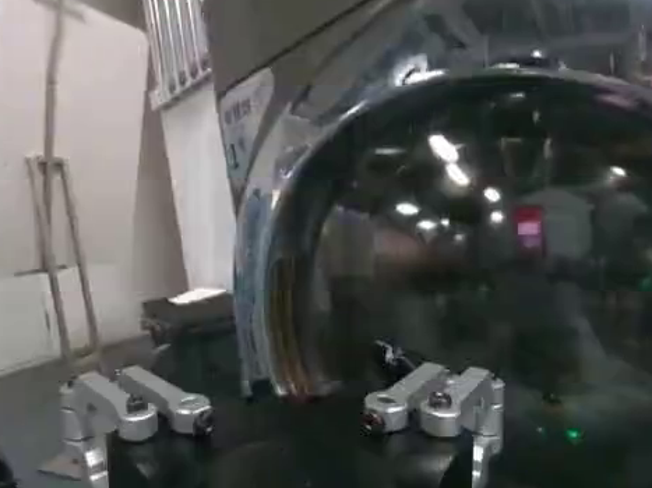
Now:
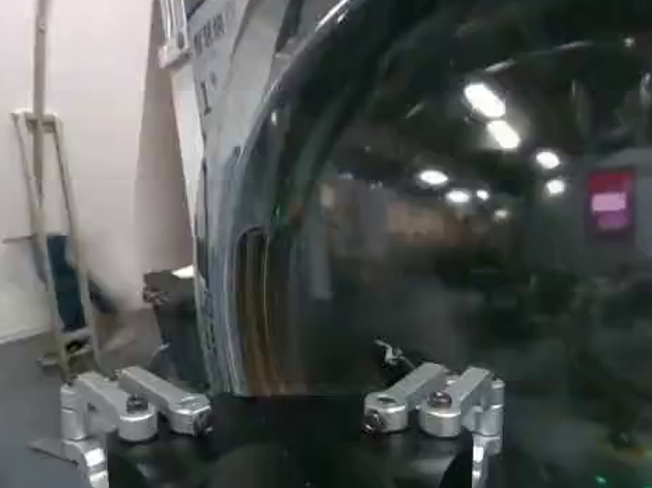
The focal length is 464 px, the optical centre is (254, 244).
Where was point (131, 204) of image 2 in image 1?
[131, 236]
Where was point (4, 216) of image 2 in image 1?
[17, 252]
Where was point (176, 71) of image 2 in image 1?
[166, 112]
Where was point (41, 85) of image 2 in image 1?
[51, 131]
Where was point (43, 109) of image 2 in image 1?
[53, 152]
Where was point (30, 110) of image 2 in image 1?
[41, 154]
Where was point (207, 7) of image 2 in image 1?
[237, 91]
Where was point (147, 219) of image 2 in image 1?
[137, 250]
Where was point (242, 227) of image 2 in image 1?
[273, 255]
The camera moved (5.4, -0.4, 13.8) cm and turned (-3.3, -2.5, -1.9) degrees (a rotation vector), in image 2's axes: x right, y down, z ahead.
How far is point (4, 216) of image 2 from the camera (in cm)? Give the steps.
In image 1: (17, 252)
Lens distortion: small
With the camera's turn undone = (17, 252) rotated by (3.3, 2.5, 1.9) degrees = (42, 218)
Shift in x = 42 − 4 = 38 px
Pixels from centre = 42 − 254 = -212 px
Depth = (focal length × move right − pixels from centre × move ahead) ÷ shift = (464 × 5.4 − (-212) × 13.8) ÷ 38 = (2505.6 − (-2925.6)) ÷ 38 = 5431.2 ÷ 38 = 142.9 cm
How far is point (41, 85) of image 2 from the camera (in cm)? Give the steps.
In image 1: (51, 131)
Lens distortion: small
With the camera's turn undone = (51, 131) rotated by (3.3, 2.5, 1.9) degrees = (76, 98)
Shift in x = 76 − 41 = 35 px
Pixels from centre = 76 − 254 = -178 px
Depth = (focal length × move right − pixels from centre × move ahead) ÷ shift = (464 × 5.4 − (-178) × 13.8) ÷ 35 = (2505.6 − (-2456.4)) ÷ 35 = 4962 ÷ 35 = 141.8 cm
